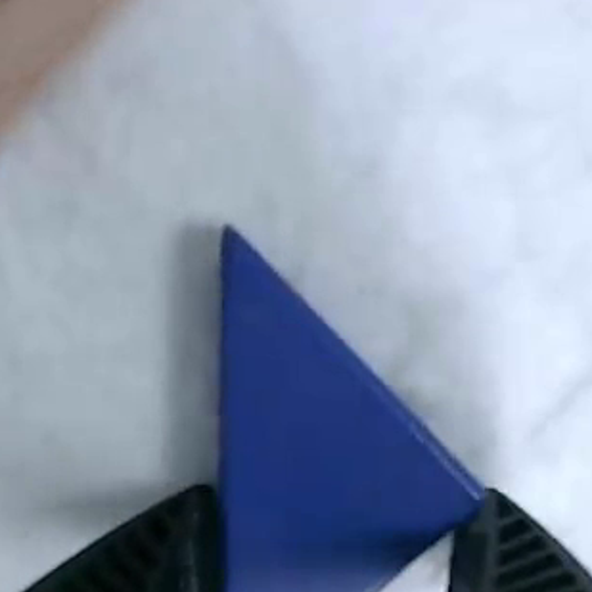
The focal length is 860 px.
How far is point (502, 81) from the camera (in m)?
0.106
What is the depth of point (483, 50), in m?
0.105
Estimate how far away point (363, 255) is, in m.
0.111
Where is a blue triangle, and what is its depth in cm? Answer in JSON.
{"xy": [340, 489], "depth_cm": 11.2}
